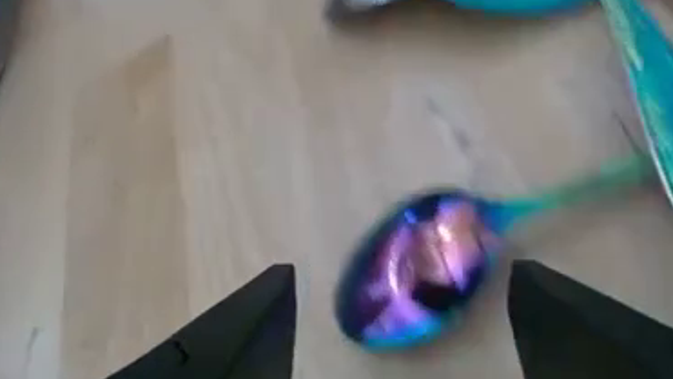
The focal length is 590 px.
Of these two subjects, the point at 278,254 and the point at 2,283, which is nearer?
the point at 278,254

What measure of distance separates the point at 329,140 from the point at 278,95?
0.030 m

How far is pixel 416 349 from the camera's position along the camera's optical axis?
0.131m

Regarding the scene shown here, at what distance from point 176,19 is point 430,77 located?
12.2 cm

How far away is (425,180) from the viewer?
0.150m

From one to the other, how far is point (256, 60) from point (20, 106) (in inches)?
5.03

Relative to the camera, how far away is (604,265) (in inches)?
4.74

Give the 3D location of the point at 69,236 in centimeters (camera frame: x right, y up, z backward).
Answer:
(-9.2, -1.6, -20.4)

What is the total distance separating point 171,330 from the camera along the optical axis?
165 mm

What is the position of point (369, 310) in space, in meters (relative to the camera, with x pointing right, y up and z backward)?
(0.007, -0.027, -0.130)

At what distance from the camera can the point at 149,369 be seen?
67 millimetres

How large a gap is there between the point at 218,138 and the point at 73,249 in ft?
0.207

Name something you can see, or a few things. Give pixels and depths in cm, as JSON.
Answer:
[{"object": "purple spoon", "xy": [416, 265], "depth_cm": 12.8}]

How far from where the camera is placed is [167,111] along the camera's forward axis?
8.31 inches

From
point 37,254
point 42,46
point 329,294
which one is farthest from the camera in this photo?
point 42,46

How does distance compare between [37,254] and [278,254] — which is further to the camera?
[37,254]

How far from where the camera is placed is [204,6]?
0.759 feet

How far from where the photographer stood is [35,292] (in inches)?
7.82
